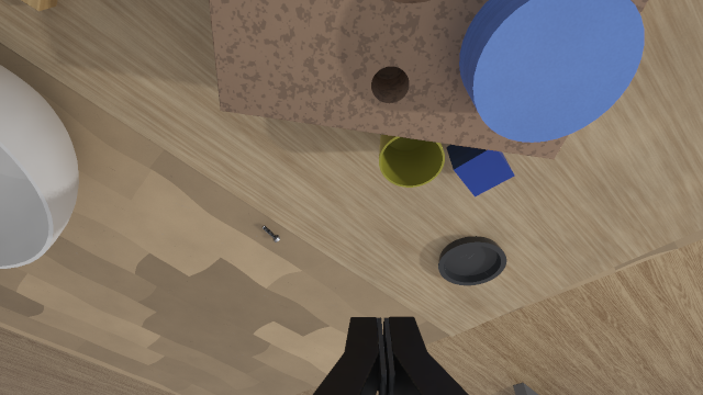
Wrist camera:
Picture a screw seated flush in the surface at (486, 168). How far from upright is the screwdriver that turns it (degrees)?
approx. 0 deg
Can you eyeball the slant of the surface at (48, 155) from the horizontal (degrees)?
approx. 79 deg
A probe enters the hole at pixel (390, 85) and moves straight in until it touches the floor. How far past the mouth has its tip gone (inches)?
approx. 1.0 inches
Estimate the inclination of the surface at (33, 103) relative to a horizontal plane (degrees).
approx. 61 deg
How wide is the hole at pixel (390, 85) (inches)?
approx. 0.6 inches
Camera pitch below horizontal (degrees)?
approx. 51 deg
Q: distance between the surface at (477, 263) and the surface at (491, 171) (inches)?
approx. 4.2 inches
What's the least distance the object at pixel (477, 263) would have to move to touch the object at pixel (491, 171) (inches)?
approx. 2.2 inches
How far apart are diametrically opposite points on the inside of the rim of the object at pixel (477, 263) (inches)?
approx. 1.7 inches
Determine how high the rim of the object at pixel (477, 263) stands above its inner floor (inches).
approx. 0.2 inches
